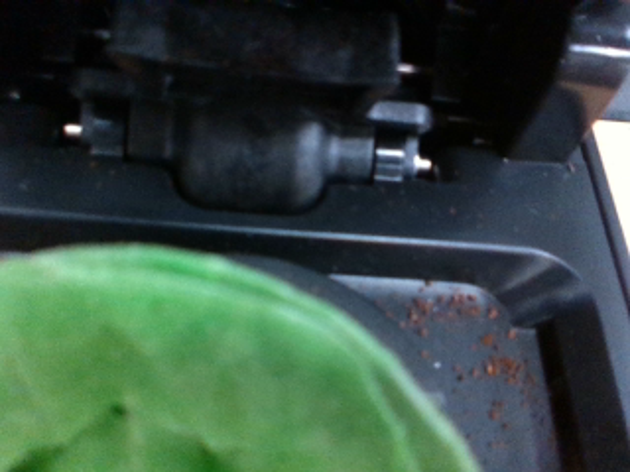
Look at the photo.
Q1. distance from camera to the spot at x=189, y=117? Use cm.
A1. It's 8.9 centimeters away.

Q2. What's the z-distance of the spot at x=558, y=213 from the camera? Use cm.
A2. Depth: 9.7 centimeters.

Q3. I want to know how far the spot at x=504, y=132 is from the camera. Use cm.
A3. About 10.2 centimeters from the camera.

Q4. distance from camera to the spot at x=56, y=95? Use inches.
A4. Depth: 4.1 inches.

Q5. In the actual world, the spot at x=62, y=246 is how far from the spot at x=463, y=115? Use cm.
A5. ~7.2 centimeters

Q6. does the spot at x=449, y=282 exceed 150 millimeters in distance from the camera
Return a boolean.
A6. False

